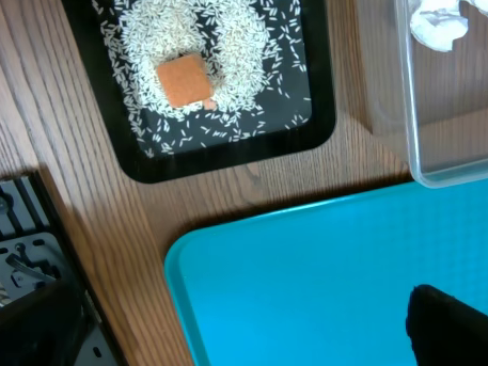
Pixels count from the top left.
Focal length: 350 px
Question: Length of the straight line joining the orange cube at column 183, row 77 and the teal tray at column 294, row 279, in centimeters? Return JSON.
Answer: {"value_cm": 25.2}

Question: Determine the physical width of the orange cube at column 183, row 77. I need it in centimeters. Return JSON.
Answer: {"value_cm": 3.5}

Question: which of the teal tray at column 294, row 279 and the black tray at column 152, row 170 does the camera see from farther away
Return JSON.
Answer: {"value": "teal tray"}

